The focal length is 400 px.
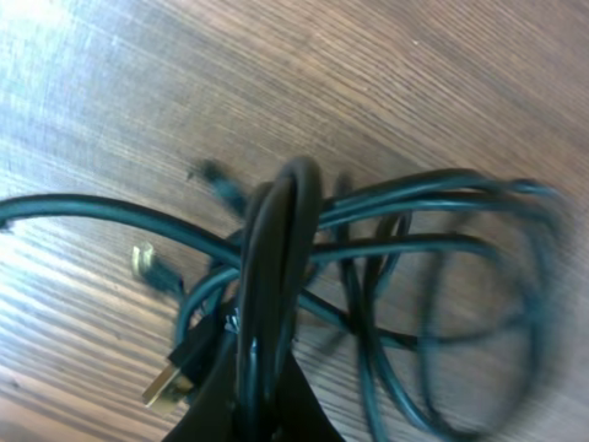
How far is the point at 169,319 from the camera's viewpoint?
0.723 ft

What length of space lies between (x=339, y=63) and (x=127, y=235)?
0.139 m

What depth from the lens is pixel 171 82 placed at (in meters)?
0.185

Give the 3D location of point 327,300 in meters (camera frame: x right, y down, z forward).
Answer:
(0.019, 0.047, 0.238)

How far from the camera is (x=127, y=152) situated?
0.625 feet

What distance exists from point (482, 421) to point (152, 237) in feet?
0.850

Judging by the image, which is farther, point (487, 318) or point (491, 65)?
point (487, 318)

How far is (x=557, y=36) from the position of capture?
217 mm

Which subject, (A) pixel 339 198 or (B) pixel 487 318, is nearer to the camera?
(A) pixel 339 198

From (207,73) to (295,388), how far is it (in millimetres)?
160

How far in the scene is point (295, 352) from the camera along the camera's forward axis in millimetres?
243

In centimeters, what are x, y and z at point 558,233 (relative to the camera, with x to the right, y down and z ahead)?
(16.0, 0.8, 25.4)

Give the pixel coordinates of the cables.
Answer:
(273,246)

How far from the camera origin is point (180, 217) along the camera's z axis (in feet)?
0.672

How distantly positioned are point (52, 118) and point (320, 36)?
134 millimetres

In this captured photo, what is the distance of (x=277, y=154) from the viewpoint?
0.206m

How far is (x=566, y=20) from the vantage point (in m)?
0.216

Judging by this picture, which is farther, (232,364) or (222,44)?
(222,44)
